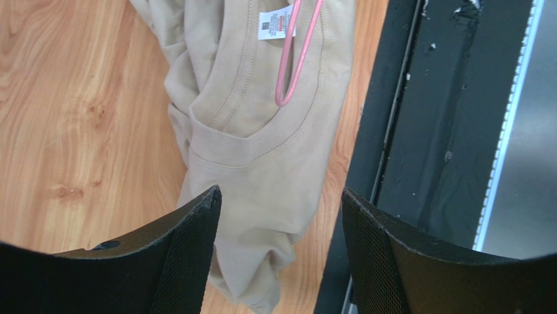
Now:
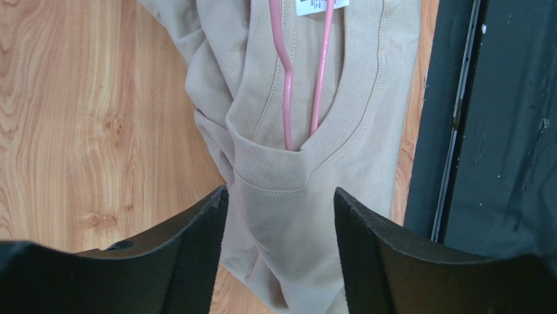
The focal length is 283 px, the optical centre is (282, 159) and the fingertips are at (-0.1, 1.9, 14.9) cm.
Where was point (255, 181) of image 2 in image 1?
[205, 156]
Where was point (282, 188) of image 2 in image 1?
[226, 165]
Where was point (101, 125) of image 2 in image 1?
[85, 108]
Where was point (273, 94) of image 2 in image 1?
[233, 95]
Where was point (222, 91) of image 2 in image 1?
[193, 91]
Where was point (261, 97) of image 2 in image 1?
[222, 96]
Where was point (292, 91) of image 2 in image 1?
[248, 95]
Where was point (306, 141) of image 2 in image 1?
[253, 133]
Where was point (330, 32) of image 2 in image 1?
[286, 53]
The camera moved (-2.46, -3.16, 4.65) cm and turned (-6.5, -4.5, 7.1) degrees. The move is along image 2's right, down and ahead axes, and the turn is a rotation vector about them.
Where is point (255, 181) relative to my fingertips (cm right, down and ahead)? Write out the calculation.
Same point in image 1: (205, 156)
Lens distortion: small
Corrected for the turn = (205, 156) rotated by (6.5, 4.5, -7.1) degrees = (226, 132)
Disparity in y = 132 - 181 = -49 px
Pixels from centre = 132 - 159 = -27 px
Depth = (focal length * move down - pixels from centre * move ahead) / disparity = (283 * (-3.16) - (-27) * 4.65) / (-49) = (-894.28 - (-125.55)) / (-49) = -768.73 / (-49) = 15.7 cm
Right of the camera = (x - centre x) * depth / focal length = (255 - 282) * 15.7 / 283 = -1.5 cm
Down from the camera = (y - centre y) * depth / focal length = (181 - 159) * 15.7 / 283 = 1.2 cm
From the fingertips = (right, down, depth) - fingertips = (-1.5, 1.2, 15.7) - (-0.1, 1.9, 14.9) = (-1.4, -0.7, 0.8) cm
If I closed now, would that point be between the fingertips? maybe
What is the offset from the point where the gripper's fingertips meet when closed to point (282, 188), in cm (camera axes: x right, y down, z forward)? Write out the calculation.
Same point in image 1: (226, 165)
Lens distortion: small
Corrected for the turn = (226, 165) rotated by (6.5, 4.5, -7.1) degrees = (248, 138)
Disparity in y = 138 - 188 = -50 px
Pixels from centre = 138 - 159 = -21 px
Depth = (focal length * move down - pixels from centre * move ahead) / disparity = (283 * (-3.16) - (-21) * 4.65) / (-50) = (-894.28 - (-97.65)) / (-50) = -796.63 / (-50) = 15.9 cm
Right of the camera = (x - centre x) * depth / focal length = (282 - 282) * 15.9 / 283 = 0.0 cm
Down from the camera = (y - centre y) * depth / focal length = (188 - 159) * 15.9 / 283 = 1.6 cm
From the fingertips = (right, down, depth) - fingertips = (0.0, 1.6, 15.9) - (-0.1, 1.9, 14.9) = (0.1, -0.3, 1.0) cm
If I closed now, would that point be between the fingertips? maybe
